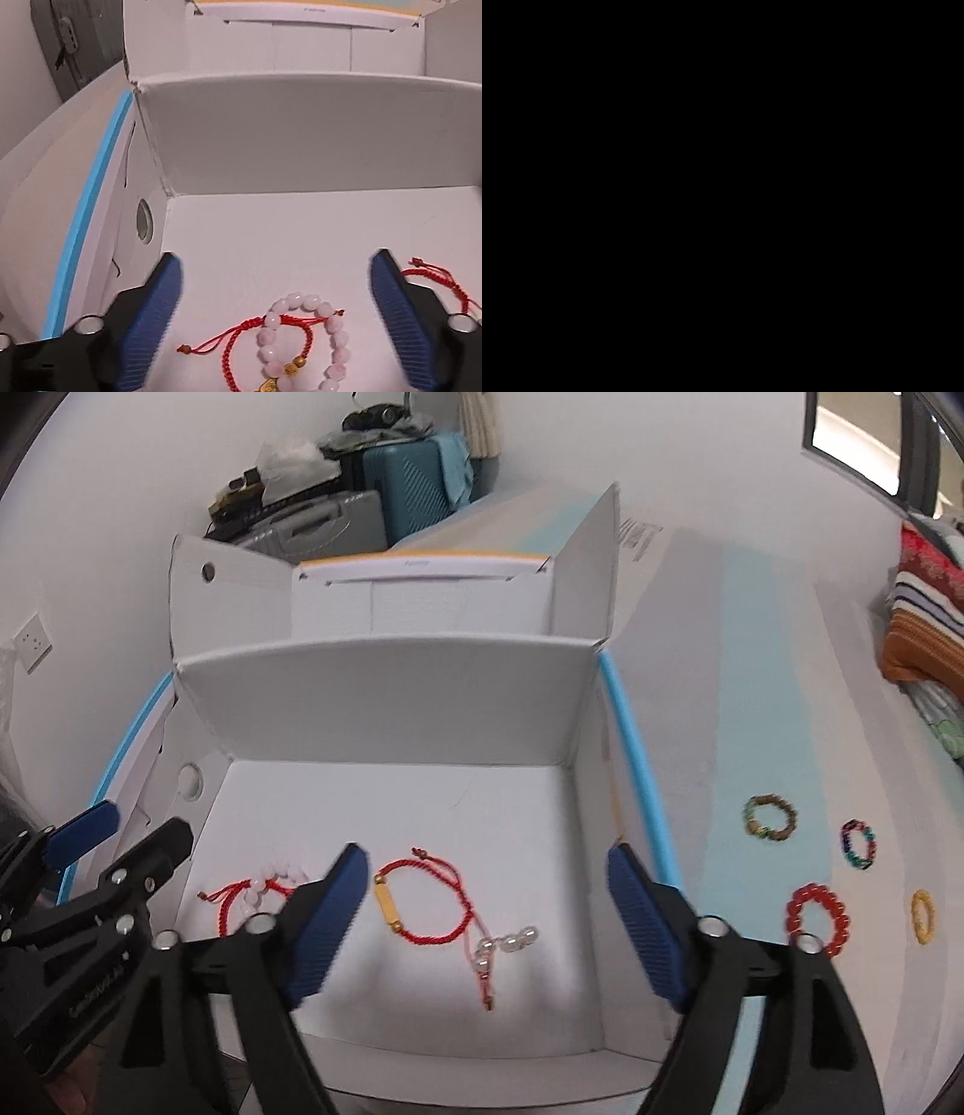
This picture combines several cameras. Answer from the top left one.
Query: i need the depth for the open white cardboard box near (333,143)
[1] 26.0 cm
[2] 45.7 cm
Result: [1]
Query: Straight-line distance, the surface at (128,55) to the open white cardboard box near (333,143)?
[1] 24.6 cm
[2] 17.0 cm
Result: [2]
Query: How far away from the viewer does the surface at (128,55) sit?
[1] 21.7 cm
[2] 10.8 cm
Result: [1]
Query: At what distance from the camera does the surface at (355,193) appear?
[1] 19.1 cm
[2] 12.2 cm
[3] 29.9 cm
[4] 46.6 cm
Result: [3]
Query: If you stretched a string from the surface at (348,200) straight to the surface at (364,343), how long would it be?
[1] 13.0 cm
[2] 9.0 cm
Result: [1]
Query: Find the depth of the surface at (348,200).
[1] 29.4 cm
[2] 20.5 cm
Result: [1]
